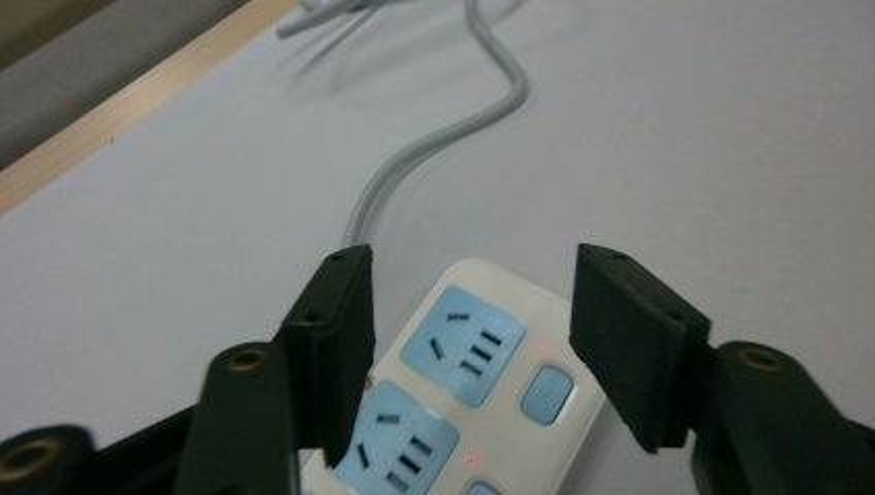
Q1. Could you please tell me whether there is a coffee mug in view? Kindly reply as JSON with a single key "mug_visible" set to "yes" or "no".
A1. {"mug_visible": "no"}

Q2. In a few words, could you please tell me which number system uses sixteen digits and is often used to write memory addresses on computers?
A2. Hexadecimal

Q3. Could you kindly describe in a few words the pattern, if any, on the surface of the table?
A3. Plain, with no obvious pattern

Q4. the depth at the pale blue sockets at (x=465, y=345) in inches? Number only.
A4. 6.2

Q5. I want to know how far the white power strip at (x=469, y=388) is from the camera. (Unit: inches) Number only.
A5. 5.9

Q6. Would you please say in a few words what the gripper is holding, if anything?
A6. Nothing; its jaws are open

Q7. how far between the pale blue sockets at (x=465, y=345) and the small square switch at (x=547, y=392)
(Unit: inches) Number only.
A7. 1.2

